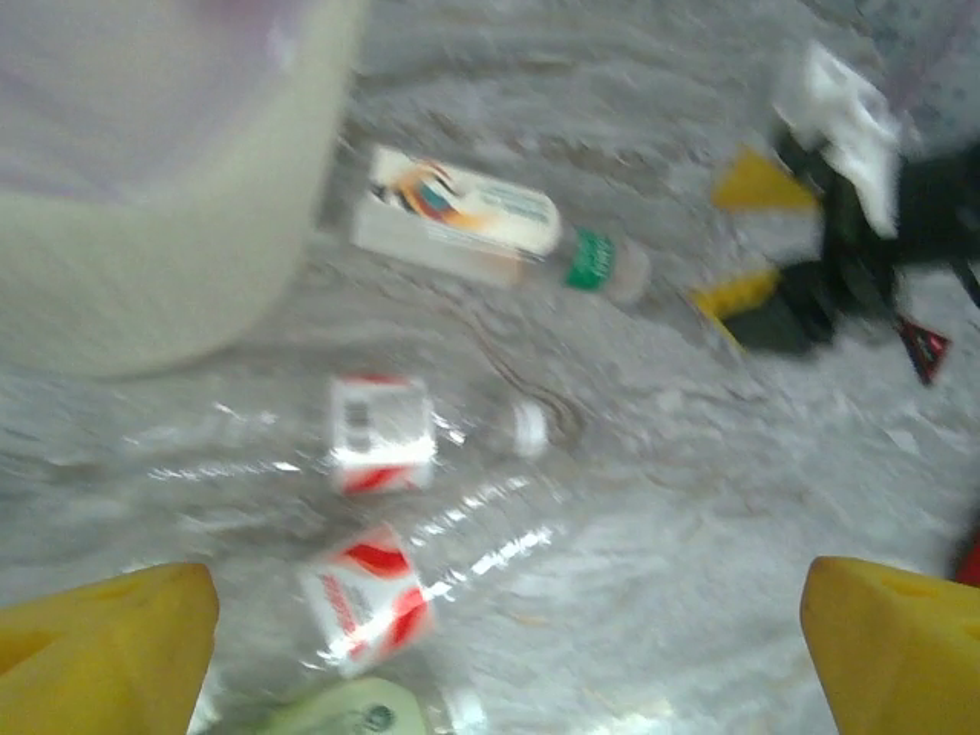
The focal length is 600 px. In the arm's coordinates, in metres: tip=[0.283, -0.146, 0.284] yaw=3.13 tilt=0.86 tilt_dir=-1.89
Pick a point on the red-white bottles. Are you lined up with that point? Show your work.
Red-white bottles: at (382, 434)
Where the gripper would land if lowered straight down: (356, 592)
Gap right in the picture ~ 0.007 m
Gap up in the picture ~ 0.075 m
Picture right, in the arm's axes = (cos(yaw), sin(yaw)) = (cos(3.13), sin(3.13)) = (-1.000, 0.012)
Picture up, in the arm's axes = (-sin(yaw), cos(yaw)) = (-0.012, -1.000)
Move = gap right * picture right + gap up * picture up = 0.007 * (-1.000, 0.012) + 0.075 * (-0.012, -1.000) = (-0.008, -0.075) m
Target = tip + move = (0.283, -0.146) + (-0.008, -0.075) = (0.275, -0.221) m
Distance to move = sqrt((-0.008)**2 + (-0.075)**2) = 0.075 m
Lined up (within 0.02 m)? 0.075 >= 0.02, so no
